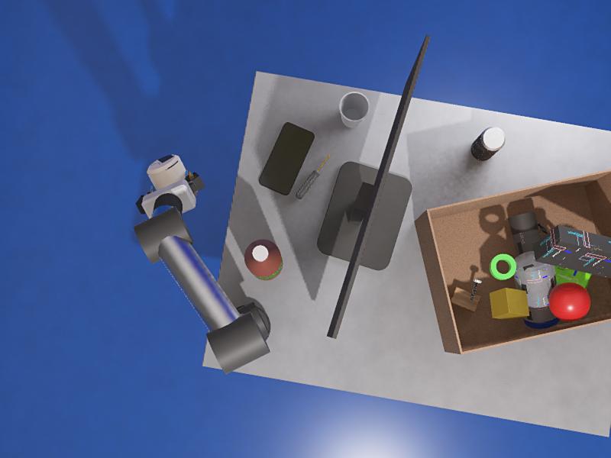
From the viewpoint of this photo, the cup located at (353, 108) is 2.20 meters away.
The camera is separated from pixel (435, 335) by 2.15 meters.
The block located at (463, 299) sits 2.12 meters from the camera.
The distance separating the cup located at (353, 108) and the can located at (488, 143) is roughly 0.33 meters.
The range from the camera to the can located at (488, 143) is 2.06 meters.
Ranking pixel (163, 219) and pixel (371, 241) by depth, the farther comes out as pixel (371, 241).
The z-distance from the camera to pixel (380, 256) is 2.16 meters.
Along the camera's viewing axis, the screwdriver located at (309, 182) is 2.17 meters out.
